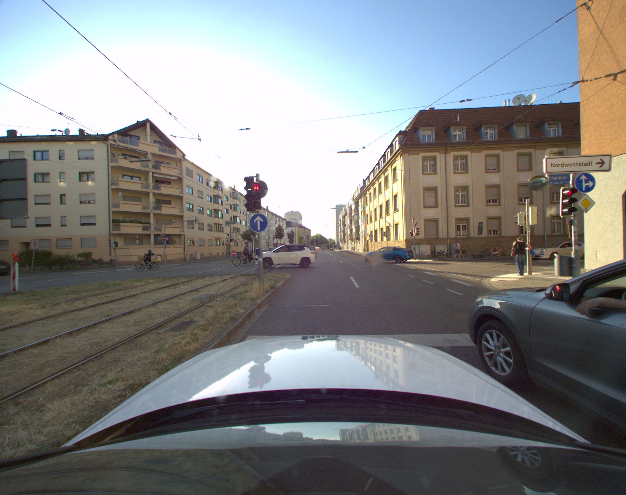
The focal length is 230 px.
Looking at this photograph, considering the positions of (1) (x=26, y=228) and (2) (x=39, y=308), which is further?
(1) (x=26, y=228)

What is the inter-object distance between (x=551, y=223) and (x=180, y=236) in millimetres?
46478

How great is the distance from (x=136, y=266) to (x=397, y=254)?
29.8 metres

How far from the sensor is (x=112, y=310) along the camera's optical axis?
585cm

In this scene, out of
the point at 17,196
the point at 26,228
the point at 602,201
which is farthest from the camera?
the point at 26,228

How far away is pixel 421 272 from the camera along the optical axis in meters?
12.8

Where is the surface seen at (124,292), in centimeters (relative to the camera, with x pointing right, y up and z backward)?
(-711, -167, -860)

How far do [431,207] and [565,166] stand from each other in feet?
60.4

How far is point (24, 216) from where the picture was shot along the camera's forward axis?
7.24m

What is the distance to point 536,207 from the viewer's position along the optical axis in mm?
10815

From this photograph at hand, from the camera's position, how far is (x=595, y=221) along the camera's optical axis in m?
8.13

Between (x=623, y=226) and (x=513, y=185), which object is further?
(x=513, y=185)

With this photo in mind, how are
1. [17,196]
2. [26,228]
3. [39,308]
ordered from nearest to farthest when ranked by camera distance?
[39,308], [17,196], [26,228]

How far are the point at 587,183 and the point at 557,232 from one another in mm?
24924

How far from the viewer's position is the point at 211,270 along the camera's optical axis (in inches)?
635

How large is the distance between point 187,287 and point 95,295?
2709 millimetres

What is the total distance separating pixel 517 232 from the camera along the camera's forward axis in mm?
24668

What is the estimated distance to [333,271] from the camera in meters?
14.2

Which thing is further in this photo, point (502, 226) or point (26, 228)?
point (26, 228)

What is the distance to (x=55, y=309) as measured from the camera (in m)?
6.23

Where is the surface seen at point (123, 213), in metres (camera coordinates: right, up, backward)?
(-25.51, 4.20, -30.85)

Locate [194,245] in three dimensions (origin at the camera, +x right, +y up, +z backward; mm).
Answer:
(-20281, 115, -38607)

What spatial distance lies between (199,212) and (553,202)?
48040 millimetres
